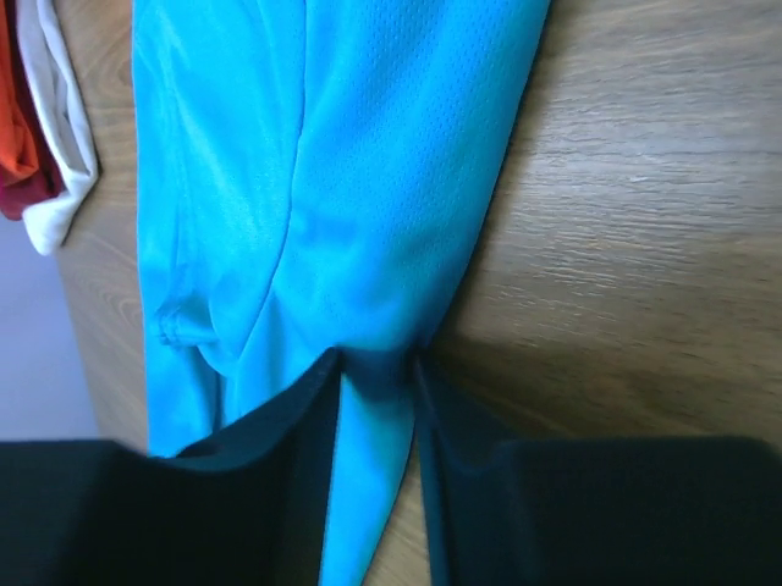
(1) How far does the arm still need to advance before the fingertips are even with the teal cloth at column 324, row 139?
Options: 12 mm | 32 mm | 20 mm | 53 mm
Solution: 32 mm
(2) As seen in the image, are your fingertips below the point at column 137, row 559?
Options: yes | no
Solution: no
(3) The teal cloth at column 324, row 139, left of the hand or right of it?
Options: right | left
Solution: left
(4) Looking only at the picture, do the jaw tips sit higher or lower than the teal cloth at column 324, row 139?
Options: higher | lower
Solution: lower
